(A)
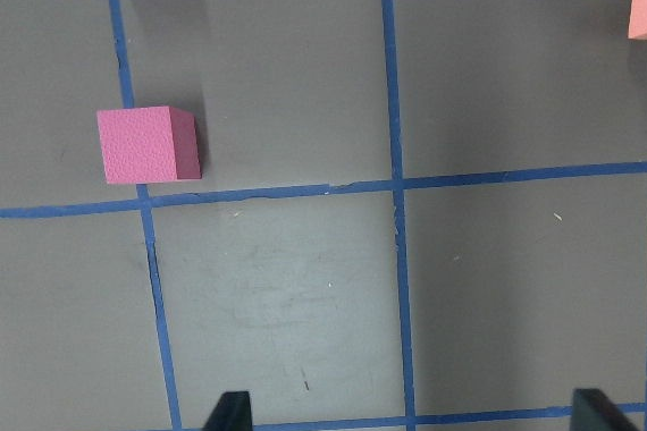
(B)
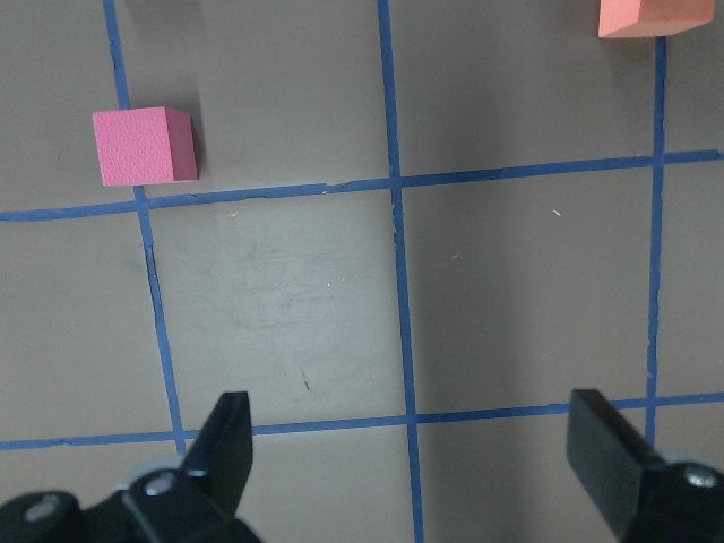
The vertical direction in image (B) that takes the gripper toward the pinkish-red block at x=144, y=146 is up.
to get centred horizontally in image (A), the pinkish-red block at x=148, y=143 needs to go right.
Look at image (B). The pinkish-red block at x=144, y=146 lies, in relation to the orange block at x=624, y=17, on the left side of it in the image.
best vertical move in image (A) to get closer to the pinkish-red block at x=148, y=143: up
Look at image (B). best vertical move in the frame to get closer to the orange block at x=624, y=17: up
